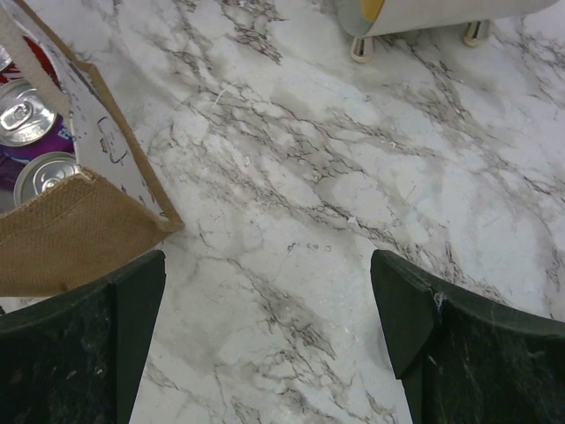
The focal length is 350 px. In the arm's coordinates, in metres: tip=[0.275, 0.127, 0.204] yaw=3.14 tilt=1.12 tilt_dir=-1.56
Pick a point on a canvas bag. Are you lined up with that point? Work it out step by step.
Canvas bag: at (107, 214)
Where the gripper would land if lowered straight down: (279, 279)
Offset right in the picture ≈ -0.116 m
Offset up in the picture ≈ 0.039 m
Picture right, in the arm's axes = (cos(yaw), sin(yaw)) = (cos(3.14), sin(3.14)) = (-1.000, 0.002)
Picture up, in the arm's axes = (-sin(yaw), cos(yaw)) = (-0.002, -1.000)
Move = offset right × picture right + offset up × picture up = -0.116 × (-1.000, 0.002) + 0.039 × (-0.002, -1.000) = (0.116, -0.039) m
New position = tip + move = (0.275, 0.127) + (0.116, -0.039) = (0.391, 0.088) m
Length of the move = √(0.116² + (-0.039)²) = 0.122 m
Lined up (within 0.02 m)? 0.122 ≥ 0.02, so no
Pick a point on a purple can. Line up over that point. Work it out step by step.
Purple can: at (32, 130)
Where the gripper would land if lowered straight down: (279, 279)
Offset right in the picture ≈ -0.174 m
Offset up in the picture ≈ 0.100 m
Picture right, in the arm's axes = (cos(yaw), sin(yaw)) = (cos(3.14), sin(3.14)) = (-1.000, 0.002)
Picture up, in the arm's axes = (-sin(yaw), cos(yaw)) = (-0.002, -1.000)
Move = offset right × picture right + offset up × picture up = -0.174 × (-1.000, 0.002) + 0.100 × (-0.002, -1.000) = (0.174, -0.100) m
New position = tip + move = (0.275, 0.127) + (0.174, -0.100) = (0.449, 0.027) m
Length of the move = √(0.174² + (-0.100)²) = 0.201 m
Lined up to begin with (within 0.02 m)? 0.201 ≥ 0.02, so no
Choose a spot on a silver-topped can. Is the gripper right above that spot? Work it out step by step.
Silver-topped can: at (49, 168)
Where the gripper would land if lowered straight down: (279, 279)
Offset right in the picture ≈ -0.156 m
Offset up in the picture ≈ 0.071 m
Picture right, in the arm's axes = (cos(yaw), sin(yaw)) = (cos(3.14), sin(3.14)) = (-1.000, 0.002)
Picture up, in the arm's axes = (-sin(yaw), cos(yaw)) = (-0.002, -1.000)
Move = offset right × picture right + offset up × picture up = -0.156 × (-1.000, 0.002) + 0.071 × (-0.002, -1.000) = (0.156, -0.071) m
New position = tip + move = (0.275, 0.127) + (0.156, -0.071) = (0.431, 0.056) m
Length of the move = √(0.156² + (-0.071)²) = 0.171 m
Lined up (within 0.02 m)? 0.171 ≥ 0.02, so no
